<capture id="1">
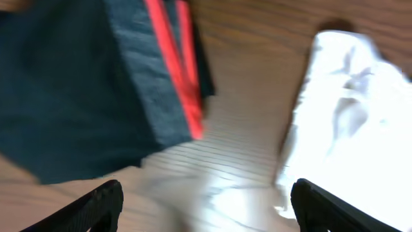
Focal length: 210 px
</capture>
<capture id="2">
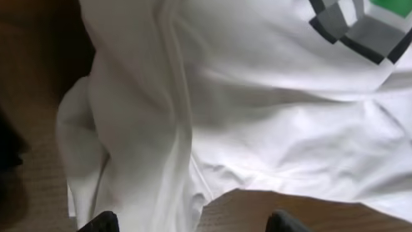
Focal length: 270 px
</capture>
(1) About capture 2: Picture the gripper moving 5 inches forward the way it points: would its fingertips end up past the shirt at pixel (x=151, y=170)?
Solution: Yes
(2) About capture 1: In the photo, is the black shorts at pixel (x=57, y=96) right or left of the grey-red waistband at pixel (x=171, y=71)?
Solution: left
